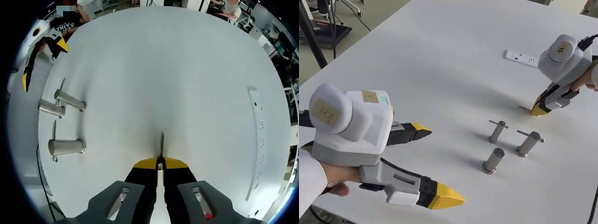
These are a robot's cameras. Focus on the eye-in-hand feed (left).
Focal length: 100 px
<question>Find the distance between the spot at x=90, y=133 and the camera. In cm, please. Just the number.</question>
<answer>12.7</answer>
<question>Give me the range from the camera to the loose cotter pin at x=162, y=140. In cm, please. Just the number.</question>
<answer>12.6</answer>
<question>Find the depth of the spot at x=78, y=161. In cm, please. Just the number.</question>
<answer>11.6</answer>
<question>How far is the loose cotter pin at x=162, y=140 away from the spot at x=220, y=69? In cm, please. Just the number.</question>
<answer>17.6</answer>
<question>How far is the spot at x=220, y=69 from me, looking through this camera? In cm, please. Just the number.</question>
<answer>15.3</answer>
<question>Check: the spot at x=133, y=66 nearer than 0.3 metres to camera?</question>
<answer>Yes</answer>
